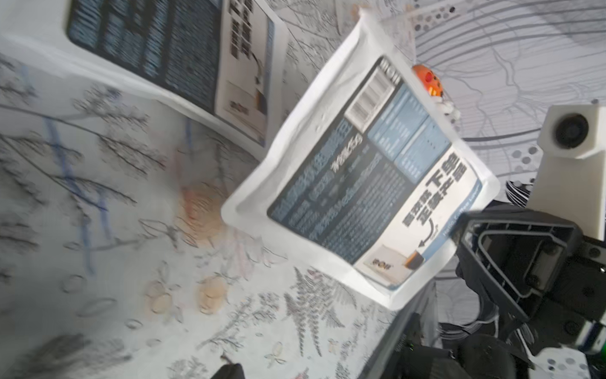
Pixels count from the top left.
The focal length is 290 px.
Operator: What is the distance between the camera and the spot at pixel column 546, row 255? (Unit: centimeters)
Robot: About 16 centimeters
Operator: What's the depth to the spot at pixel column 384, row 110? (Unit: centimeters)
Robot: About 13 centimeters
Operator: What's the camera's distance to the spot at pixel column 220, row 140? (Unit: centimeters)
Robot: About 16 centimeters
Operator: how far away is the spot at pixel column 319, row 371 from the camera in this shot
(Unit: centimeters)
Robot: About 23 centimeters
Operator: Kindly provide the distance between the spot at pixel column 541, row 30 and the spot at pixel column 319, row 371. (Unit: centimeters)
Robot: About 68 centimeters
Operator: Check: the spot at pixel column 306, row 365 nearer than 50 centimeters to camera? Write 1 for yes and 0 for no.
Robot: 1
